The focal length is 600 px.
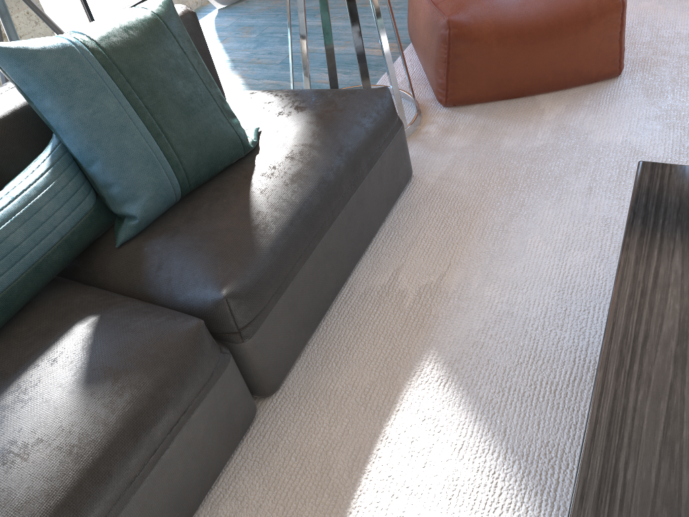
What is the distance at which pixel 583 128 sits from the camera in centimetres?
218

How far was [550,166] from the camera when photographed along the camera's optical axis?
2.05 m

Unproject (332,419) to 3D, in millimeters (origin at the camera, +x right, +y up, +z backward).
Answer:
(-28, -381, -1417)

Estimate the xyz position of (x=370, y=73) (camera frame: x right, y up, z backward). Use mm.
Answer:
(124, 884, -2845)

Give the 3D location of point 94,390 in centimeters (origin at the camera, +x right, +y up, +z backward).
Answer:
(-47, -25, -111)

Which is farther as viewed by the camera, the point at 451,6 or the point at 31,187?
the point at 451,6

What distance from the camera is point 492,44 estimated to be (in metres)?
2.29

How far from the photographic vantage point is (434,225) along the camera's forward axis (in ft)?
6.24

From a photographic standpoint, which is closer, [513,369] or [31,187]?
[31,187]

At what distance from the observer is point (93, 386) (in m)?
1.12

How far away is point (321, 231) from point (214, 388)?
507 mm

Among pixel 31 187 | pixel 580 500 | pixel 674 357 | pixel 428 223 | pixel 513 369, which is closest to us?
pixel 580 500

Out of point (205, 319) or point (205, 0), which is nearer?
point (205, 319)

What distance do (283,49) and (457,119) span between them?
1.29m

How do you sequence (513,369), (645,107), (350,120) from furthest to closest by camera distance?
(645,107) > (350,120) > (513,369)

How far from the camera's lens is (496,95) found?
2416mm

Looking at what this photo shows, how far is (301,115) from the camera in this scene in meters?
1.78

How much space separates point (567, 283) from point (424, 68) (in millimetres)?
1342

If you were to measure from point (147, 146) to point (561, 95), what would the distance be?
1708 mm

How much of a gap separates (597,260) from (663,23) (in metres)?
1.71

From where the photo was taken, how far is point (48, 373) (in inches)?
45.1

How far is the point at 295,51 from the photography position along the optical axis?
10.5ft

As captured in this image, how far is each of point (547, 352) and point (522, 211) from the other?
0.57 meters
